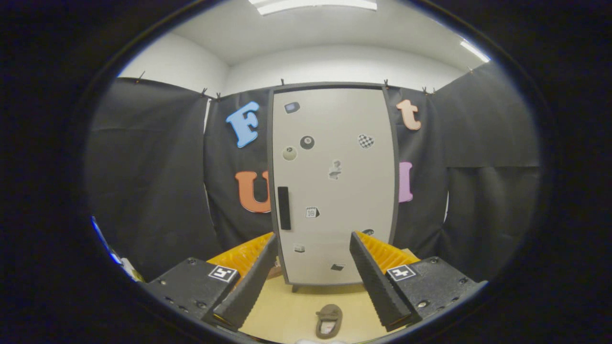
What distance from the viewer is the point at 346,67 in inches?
37.76

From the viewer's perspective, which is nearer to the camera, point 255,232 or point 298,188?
point 298,188

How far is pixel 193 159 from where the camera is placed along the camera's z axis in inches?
33.14

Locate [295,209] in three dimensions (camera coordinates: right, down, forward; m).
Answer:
(-0.046, 0.129, 0.468)

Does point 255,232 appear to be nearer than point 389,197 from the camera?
No

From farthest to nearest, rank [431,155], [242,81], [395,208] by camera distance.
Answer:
[242,81] → [431,155] → [395,208]

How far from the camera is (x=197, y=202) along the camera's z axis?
837 millimetres

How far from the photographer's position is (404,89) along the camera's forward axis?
86.5cm

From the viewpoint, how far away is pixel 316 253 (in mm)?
466

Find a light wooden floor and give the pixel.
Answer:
(286, 310)

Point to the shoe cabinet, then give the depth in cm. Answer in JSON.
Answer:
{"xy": [334, 186], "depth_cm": 45.3}

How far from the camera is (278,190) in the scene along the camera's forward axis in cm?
45.4

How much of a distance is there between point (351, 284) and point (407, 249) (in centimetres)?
68.4

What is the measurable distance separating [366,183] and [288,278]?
1.720 feet

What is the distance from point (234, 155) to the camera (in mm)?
1004

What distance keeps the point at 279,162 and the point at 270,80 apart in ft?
3.468

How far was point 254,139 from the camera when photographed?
1.001 metres

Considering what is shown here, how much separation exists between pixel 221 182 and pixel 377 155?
0.998 meters

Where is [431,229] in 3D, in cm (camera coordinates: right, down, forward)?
(95.9, 50.3, 85.7)
